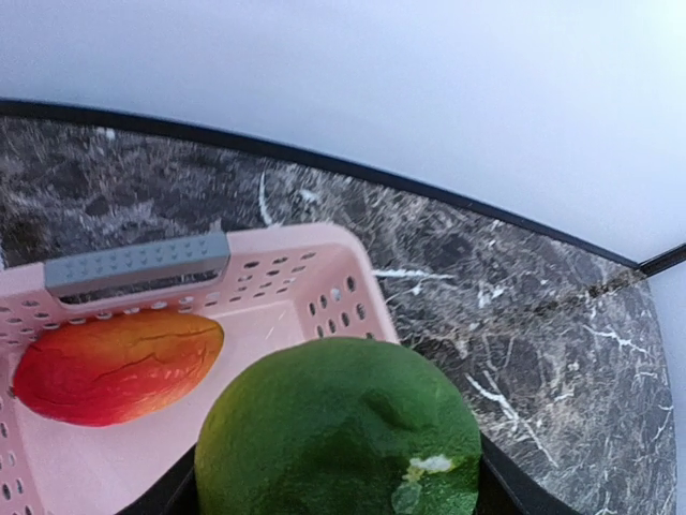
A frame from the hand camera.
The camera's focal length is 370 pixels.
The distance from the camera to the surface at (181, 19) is 19.5 centimeters.
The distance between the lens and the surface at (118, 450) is 16.0 centimeters.
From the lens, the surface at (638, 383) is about 43.0 centimeters away.
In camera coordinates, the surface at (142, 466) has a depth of 16.2 centimeters.
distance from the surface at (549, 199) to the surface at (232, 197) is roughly 38.1 centimeters
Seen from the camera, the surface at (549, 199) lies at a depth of 40.9 centimeters.
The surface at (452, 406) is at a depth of 7.4 centimeters.
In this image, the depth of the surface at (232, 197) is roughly 25.5 centimeters.
